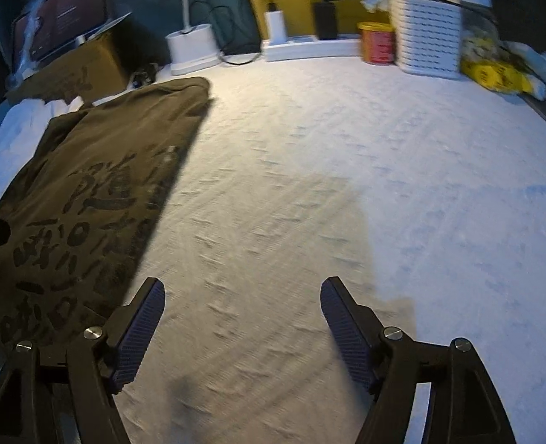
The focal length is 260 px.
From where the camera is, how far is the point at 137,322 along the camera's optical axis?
8.0 centimetres

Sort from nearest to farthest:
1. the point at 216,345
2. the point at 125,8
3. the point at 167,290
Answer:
the point at 216,345
the point at 167,290
the point at 125,8

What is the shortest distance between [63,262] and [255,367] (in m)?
0.159

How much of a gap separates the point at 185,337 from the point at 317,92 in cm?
27.6

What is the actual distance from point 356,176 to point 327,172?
22mm

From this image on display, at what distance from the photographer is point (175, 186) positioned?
20.6 centimetres

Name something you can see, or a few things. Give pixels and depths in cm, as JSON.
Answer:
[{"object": "white cover", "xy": [373, 187], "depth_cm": 17.5}]

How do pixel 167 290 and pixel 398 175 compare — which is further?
pixel 398 175

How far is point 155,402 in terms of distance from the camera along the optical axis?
0.103 m

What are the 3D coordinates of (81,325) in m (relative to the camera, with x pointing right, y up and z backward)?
(-0.115, -0.067, -0.122)

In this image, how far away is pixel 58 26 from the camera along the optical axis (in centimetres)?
26.6

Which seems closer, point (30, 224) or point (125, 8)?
point (30, 224)

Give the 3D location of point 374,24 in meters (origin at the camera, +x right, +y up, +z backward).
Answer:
(0.162, 0.286, -0.291)

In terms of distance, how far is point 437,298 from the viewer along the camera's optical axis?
0.389 ft

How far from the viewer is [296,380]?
0.108 m

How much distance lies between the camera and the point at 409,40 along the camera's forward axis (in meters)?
0.254

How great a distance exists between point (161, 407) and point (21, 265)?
0.597 ft

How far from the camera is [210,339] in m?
0.126
